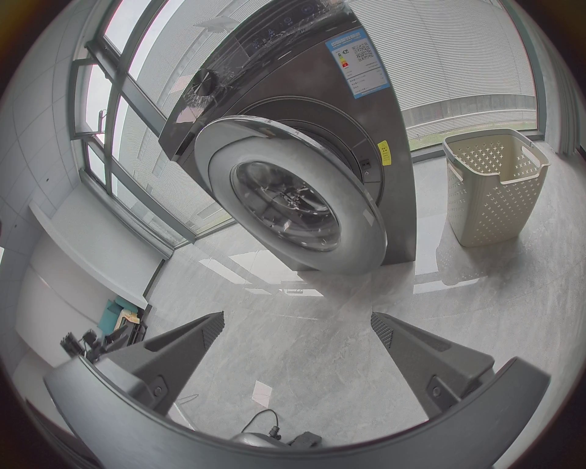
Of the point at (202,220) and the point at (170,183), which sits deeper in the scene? point at (202,220)
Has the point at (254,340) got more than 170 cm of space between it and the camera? no
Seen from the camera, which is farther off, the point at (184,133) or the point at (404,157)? point at (184,133)
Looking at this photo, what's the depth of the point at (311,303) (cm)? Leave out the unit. 68.3
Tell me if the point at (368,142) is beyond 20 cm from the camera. yes
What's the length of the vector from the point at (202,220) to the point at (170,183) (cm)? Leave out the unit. 67.6
